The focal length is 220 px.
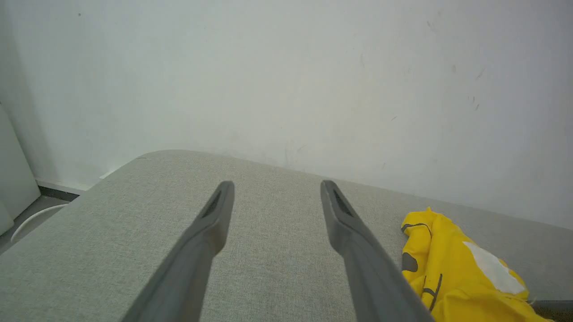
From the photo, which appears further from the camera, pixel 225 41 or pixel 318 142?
pixel 318 142

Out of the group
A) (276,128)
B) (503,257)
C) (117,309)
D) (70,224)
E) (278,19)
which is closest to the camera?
(117,309)

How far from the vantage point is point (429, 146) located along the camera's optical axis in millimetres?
562

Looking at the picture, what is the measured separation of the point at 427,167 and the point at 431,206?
212mm

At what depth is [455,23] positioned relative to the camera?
1.427 ft

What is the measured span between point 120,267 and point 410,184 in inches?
25.78

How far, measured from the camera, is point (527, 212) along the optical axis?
63.3 cm

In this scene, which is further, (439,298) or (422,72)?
(422,72)

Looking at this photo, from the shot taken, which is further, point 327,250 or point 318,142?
point 318,142

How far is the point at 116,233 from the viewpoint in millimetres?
242

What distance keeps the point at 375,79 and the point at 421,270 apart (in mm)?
401

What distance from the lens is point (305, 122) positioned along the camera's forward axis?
559 mm

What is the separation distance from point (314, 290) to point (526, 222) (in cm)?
53.7

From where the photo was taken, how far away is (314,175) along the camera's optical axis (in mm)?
444

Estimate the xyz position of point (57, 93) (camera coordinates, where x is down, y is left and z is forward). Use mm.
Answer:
(-175, 623, 572)

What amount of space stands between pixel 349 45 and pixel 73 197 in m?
0.99

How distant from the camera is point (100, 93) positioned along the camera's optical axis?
1.847 feet

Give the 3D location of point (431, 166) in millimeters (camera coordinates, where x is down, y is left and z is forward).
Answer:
(25, -395, 587)

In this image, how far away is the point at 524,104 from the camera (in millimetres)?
493

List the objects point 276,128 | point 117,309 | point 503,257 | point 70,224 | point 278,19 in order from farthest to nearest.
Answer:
1. point 276,128
2. point 278,19
3. point 503,257
4. point 70,224
5. point 117,309

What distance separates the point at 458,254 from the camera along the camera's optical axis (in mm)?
242

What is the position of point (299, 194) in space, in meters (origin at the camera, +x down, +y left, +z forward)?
(0.061, -0.023, 0.364)

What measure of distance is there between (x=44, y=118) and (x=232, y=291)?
2.653ft
